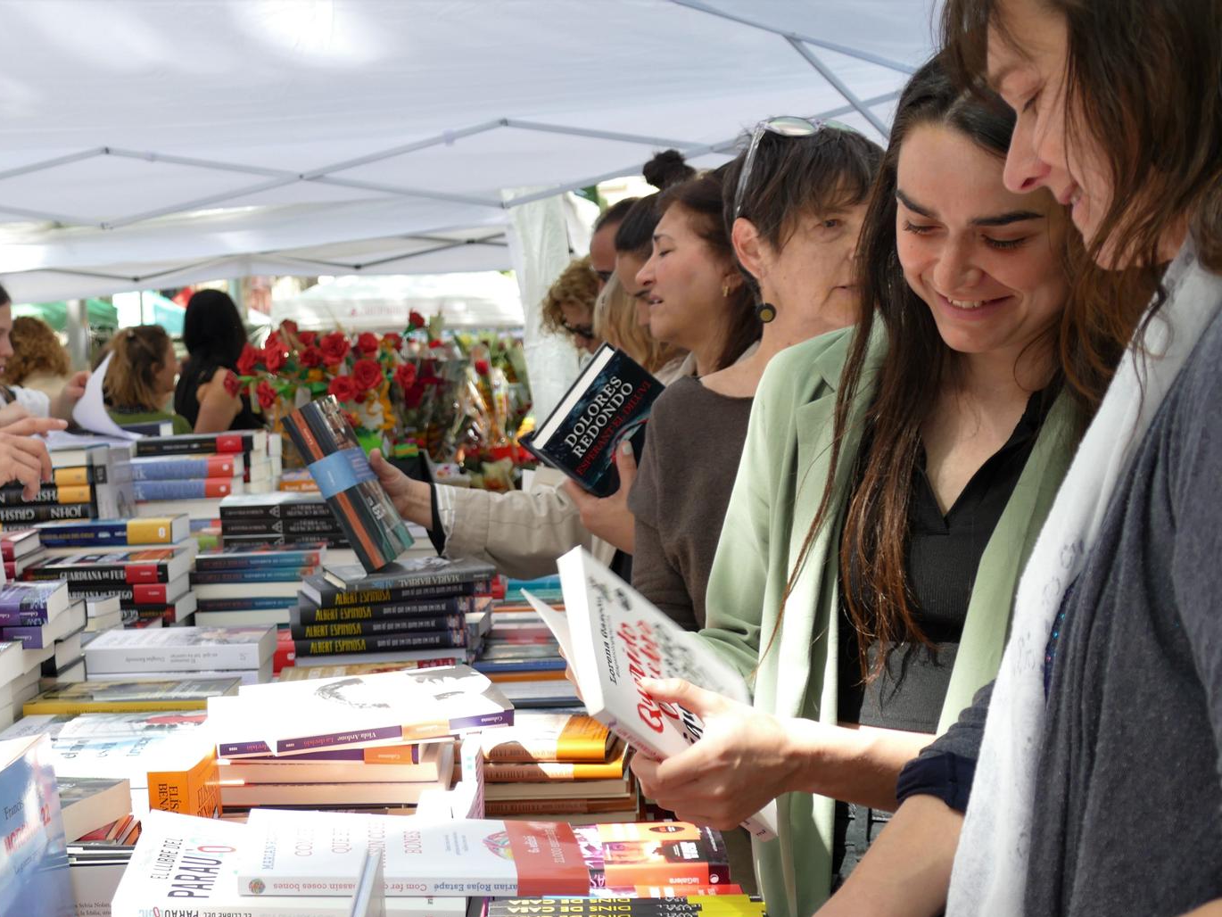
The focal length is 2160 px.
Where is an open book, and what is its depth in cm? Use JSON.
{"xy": [628, 659], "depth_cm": 130.3}
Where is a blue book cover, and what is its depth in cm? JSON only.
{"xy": [18, 900], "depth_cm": 120.5}
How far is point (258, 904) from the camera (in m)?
1.242
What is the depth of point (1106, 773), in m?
0.973
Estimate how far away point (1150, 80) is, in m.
0.984
